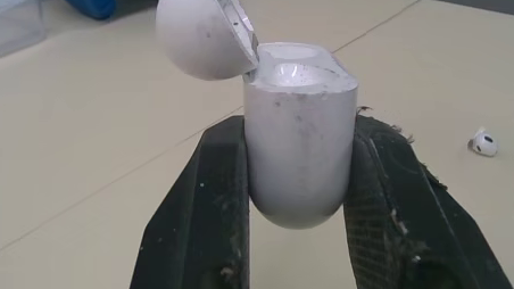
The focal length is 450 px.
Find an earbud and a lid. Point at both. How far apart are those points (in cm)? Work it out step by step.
Earbud: pixel (482, 143), depth ~ 30.3 cm
Lid: pixel (205, 32), depth ~ 7.2 cm
Offset in the image plane ~ 16.8 cm
Depth offset = 30.3 - 7.2 = 23.1 cm
Distance = sqrt(offset in the image plane**2 + depth offset**2) = sqrt(16.8**2 + 23.1**2) = 28.6 cm
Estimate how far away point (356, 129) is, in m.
0.08
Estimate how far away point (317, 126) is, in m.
0.07
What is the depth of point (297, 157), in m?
0.07
